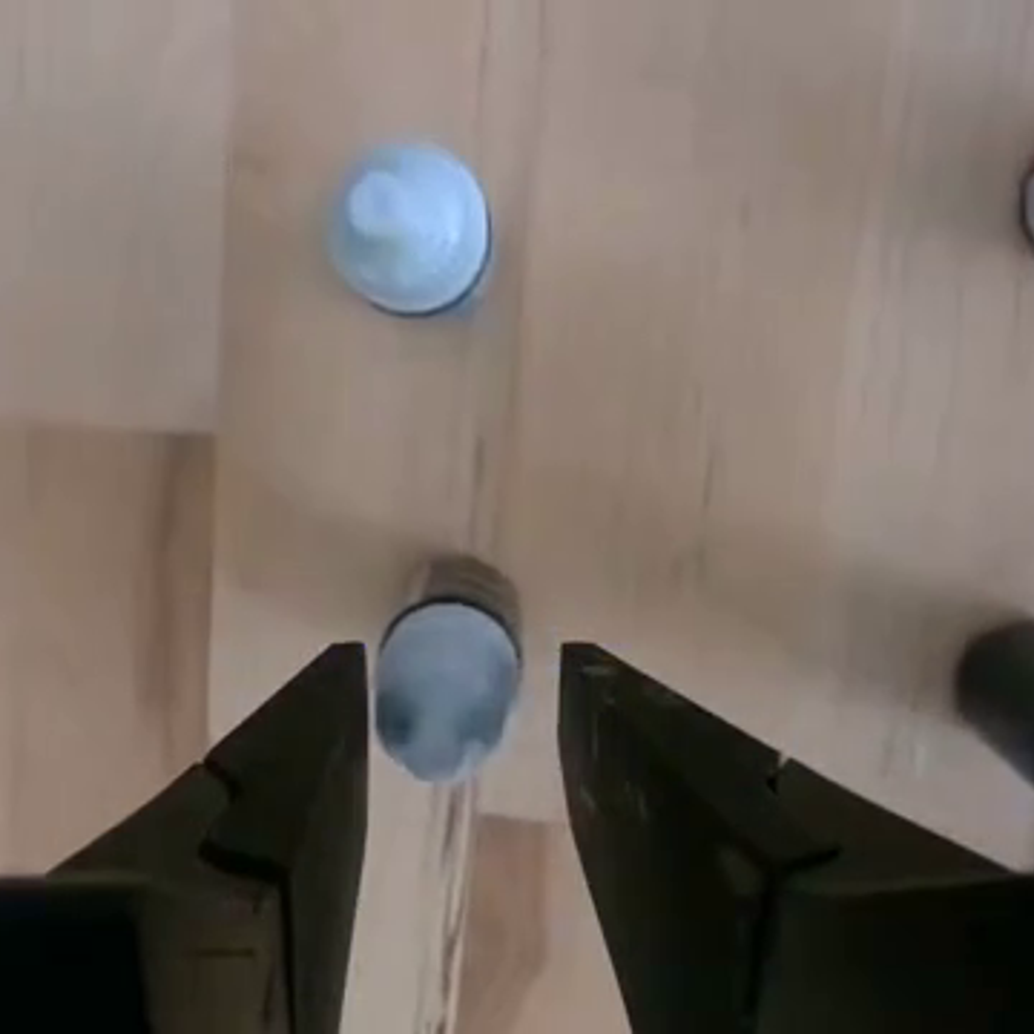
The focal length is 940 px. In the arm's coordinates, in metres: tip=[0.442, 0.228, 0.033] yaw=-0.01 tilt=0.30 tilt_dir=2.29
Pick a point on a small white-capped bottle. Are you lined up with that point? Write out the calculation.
Small white-capped bottle: pixel (449, 676)
Going straight down, the gripper lands at: (472, 679)
Gap right in the picture ≈ -0.003 m
Gap up in the picture ≈ 0.000 m
Picture right, in the arm's axes = (cos(yaw), sin(yaw)) = (cos(-0.01), sin(-0.01)) = (1.000, -0.010)
Picture up, in the arm's axes = (-sin(yaw), cos(yaw)) = (0.010, 1.000)
Move = gap right · picture right + gap up · picture up = -0.003 · (1.000, -0.010) + 0.000 · (0.010, 1.000) = (-0.003, 0.000) m
Goal = tip + move = (0.442, 0.228) + (-0.003, 0.000) = (0.439, 0.228) m
Length of the move = √((-0.003)² + 0.000²) = 0.003 m
Lined up (within 0.02 m)? 0.003 < 0.02, so yes
